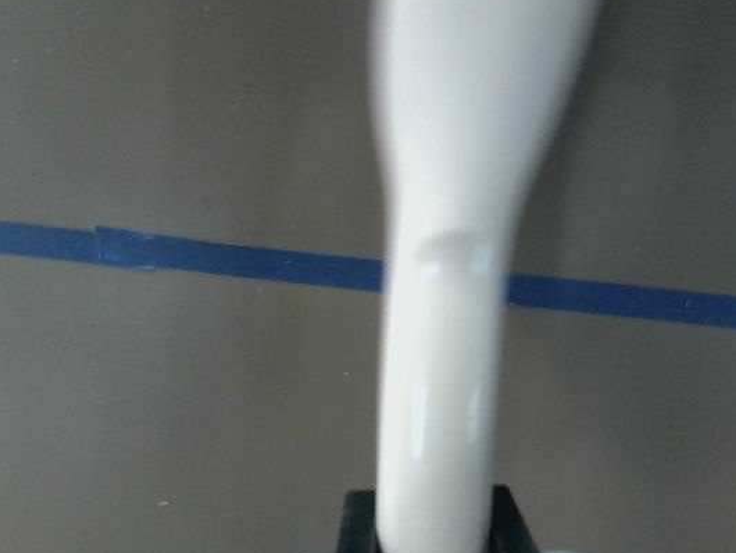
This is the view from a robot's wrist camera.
Operator: nearer the camera? the spot at [200, 13] or the spot at [211, 484]
A: the spot at [200, 13]
B: the spot at [211, 484]
Robot: A: the spot at [200, 13]
Operator: The spot at [211, 484] is how far from the spot at [670, 131]?
A: 17.6 centimetres
B: 8.6 centimetres
Robot: A: 17.6 centimetres
Operator: Compute the depth of the spot at [386, 267] in camera coordinates.
A: 11.8 centimetres
B: 18.7 centimetres
C: 7.5 centimetres
D: 29.5 centimetres
Robot: B: 18.7 centimetres
Operator: Next: the spot at [202, 56] or the spot at [171, 428], which is closer to the camera?
A: the spot at [171, 428]
B: the spot at [202, 56]
Robot: B: the spot at [202, 56]
